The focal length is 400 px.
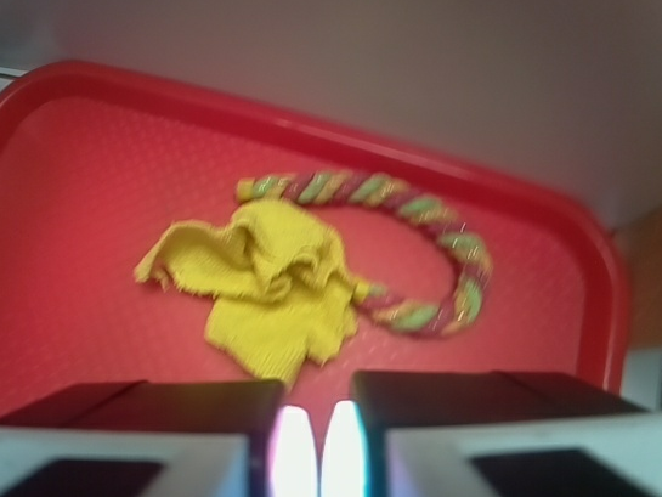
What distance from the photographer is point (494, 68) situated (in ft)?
0.64

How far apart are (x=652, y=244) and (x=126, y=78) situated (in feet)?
1.05

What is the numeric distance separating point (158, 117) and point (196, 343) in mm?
145

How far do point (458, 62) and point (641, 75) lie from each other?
0.08 meters

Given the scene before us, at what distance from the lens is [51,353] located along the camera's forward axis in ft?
0.65

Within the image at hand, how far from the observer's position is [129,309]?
0.21m

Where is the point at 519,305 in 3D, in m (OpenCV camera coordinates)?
(0.103, 0.031, 0.222)

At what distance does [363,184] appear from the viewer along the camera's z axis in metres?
0.23

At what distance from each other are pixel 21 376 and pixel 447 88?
27.3cm

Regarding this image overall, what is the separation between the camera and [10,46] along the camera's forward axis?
24.4 centimetres

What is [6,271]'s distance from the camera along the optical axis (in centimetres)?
21.1

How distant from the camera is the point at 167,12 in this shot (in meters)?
0.21

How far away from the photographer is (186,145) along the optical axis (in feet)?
0.80

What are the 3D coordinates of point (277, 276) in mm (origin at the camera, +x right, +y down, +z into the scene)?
(-26, 14, 199)

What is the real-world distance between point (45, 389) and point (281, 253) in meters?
0.15

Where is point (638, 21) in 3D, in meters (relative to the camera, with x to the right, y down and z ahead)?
(0.127, -0.094, 0.158)

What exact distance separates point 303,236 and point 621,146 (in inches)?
6.69

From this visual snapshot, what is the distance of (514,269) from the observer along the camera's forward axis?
229mm
